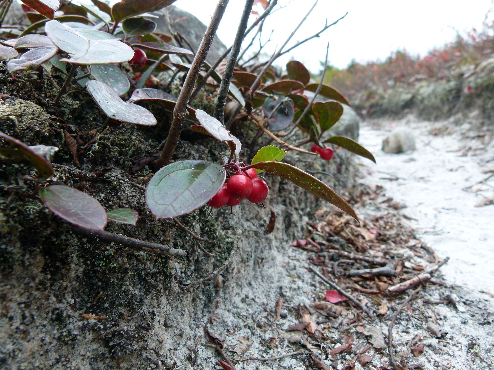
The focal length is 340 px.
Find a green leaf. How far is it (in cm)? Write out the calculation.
Location: (306, 183)
Edges: (260, 161), (358, 217)
Apparent size = √((358 - 260)² + (217 - 161)²) = 113 px
Physical size ≈ 4.1 cm
Distance = focal length · physical size / apparent size = 340 · 4.1 / 113 = 12.3 cm
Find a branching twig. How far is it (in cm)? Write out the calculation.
Location: (128, 241)
Edges: (71, 229), (186, 254)
Apparent size = √((186 - 71)² + (254 - 229)²) = 118 px
Physical size ≈ 4.7 cm
Distance = focal length · physical size / apparent size = 340 · 4.7 / 118 = 13.5 cm
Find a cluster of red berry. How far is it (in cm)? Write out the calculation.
Location: (240, 190)
Edges: (207, 202), (265, 181)
Apparent size = √((265 - 207)² + (202 - 181)²) = 62 px
Physical size ≈ 2.4 cm
Distance = focal length · physical size / apparent size = 340 · 2.4 / 62 = 13.2 cm
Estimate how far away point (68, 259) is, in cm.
13.4
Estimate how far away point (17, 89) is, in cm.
15.6
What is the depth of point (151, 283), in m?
0.157
